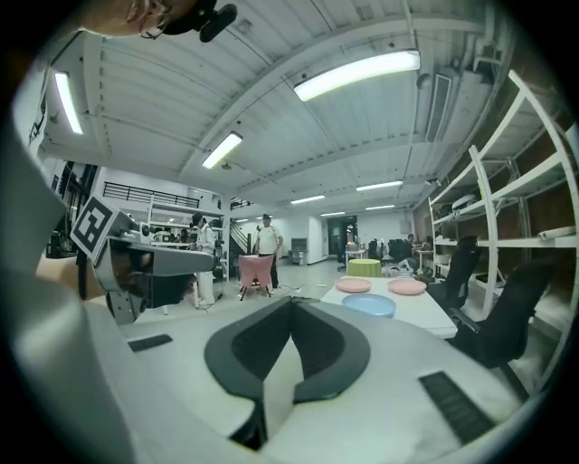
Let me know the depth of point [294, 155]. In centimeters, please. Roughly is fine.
approx. 276 cm
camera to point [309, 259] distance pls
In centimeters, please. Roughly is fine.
approx. 589 cm
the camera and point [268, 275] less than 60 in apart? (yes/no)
no
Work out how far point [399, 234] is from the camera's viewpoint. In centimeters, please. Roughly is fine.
approx. 504 cm
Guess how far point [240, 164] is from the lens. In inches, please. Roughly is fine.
approx. 120 in
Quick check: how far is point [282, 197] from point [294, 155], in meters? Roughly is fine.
approx. 2.74 m
